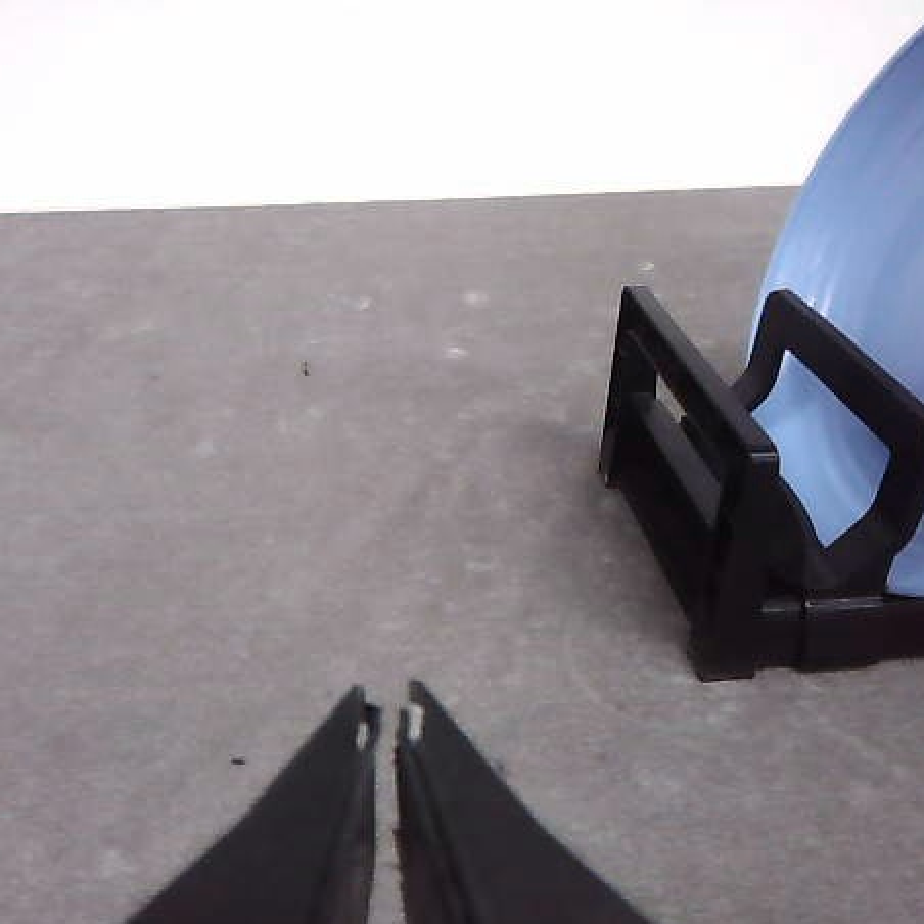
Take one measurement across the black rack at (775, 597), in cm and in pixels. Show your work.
Physical size ≈ 13.1 cm
Opposite edges: (787, 291), (817, 670)
Size in pixels = √((817 - 787)² + (670 - 291)²) = 380 px
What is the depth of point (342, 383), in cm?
44.9
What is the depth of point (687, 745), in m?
0.260
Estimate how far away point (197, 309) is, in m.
0.533
